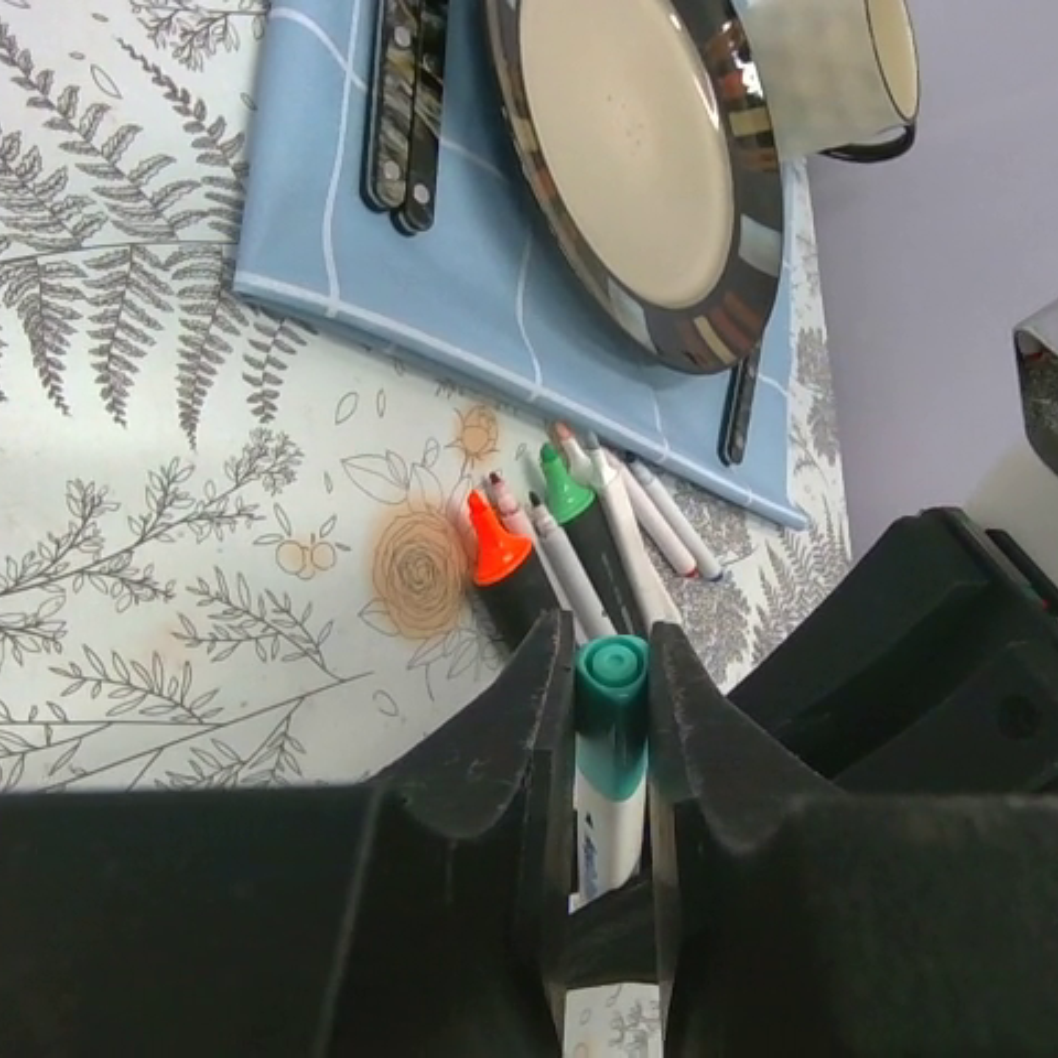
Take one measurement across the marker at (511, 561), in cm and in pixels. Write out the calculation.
Physical size ≈ 2.2 cm
Opposite edges: (474, 577), (533, 553)
Apparent size = √((533 − 474)² + (577 − 553)²) = 64 px
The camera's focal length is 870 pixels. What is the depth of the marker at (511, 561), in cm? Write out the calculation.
Distance from the camera = focal length × physical size / apparent size = 870 × 2.2 / 64 = 29.9 cm
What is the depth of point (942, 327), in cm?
57.9
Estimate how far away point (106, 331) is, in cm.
20.6
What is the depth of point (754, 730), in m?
0.095
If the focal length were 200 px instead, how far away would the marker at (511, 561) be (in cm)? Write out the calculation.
Distance from the camera = focal length × physical size / apparent size = 200 × 2.2 / 64 = 6.9 cm
